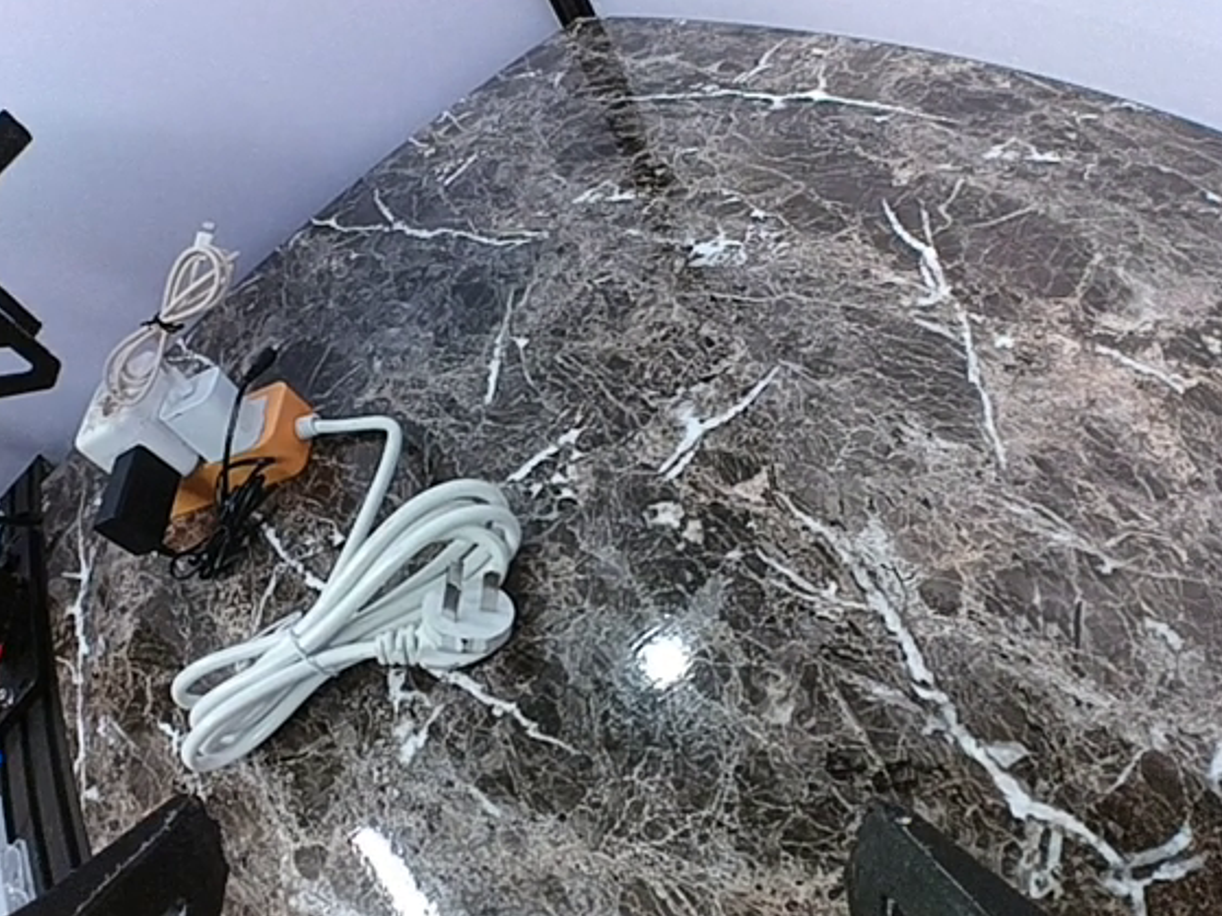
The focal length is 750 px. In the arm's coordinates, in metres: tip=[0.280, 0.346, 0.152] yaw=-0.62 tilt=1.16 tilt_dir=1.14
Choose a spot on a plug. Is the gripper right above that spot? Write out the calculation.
Plug: at (466, 617)
Spot straight below the gripper: (730, 914)
Gap right in the image ≈ -0.080 m
Gap up in the image ≈ 0.111 m
Image right, in the arm's axes = (cos(yaw), sin(yaw)) = (cos(-0.62), sin(-0.62)) = (0.814, -0.581)
Image up, in the arm's axes = (-sin(yaw), cos(yaw)) = (0.581, 0.814)
Move = gap right × image right + gap up × image up = -0.080 × (0.814, -0.581) + 0.111 × (0.581, 0.814) = (-0.001, 0.137) m
Goal = tip + move = (0.280, 0.346) + (-0.001, 0.137) = (0.279, 0.483) m
Distance to move = √((-0.001)² + 0.137²) = 0.137 m
Lined up (within 0.02 m)? 0.137 ≥ 0.02, so no
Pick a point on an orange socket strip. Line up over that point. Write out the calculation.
Orange socket strip: at (278, 447)
Spot straight below the gripper: (730, 914)
Gap right in the image ≈ -0.211 m
Gap up in the image ≈ 0.244 m
Image right, in the arm's axes = (cos(yaw), sin(yaw)) = (cos(-0.62), sin(-0.62)) = (0.814, -0.581)
Image up, in the arm's axes = (-sin(yaw), cos(yaw)) = (0.581, 0.814)
Move = gap right × image right + gap up × image up = -0.211 × (0.814, -0.581) + 0.244 × (0.581, 0.814) = (-0.030, 0.321) m
Goal = tip + move = (0.280, 0.346) + (-0.030, 0.321) = (0.250, 0.667) m
Distance to move = √((-0.030)² + 0.321²) = 0.322 m
Lined up before moving (within 0.02 m)? 0.322 ≥ 0.02, so no
